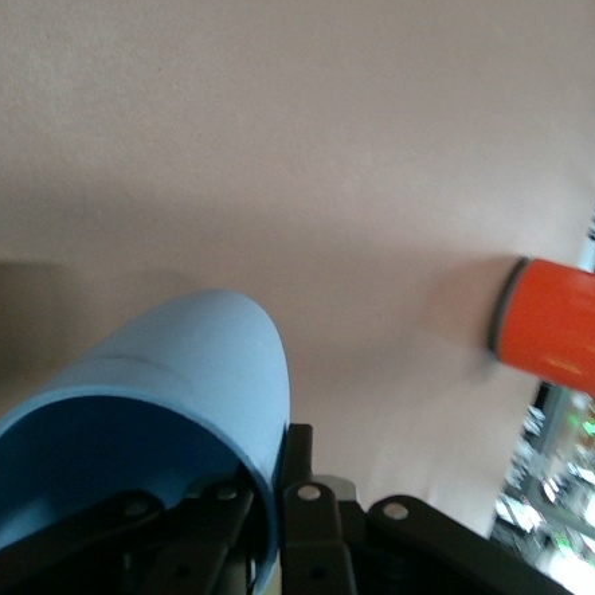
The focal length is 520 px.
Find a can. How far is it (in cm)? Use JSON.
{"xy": [576, 329], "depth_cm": 69.3}
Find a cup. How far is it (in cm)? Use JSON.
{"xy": [160, 395], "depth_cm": 11.3}
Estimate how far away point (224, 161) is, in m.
0.29
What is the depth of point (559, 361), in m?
0.71
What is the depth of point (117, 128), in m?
0.24
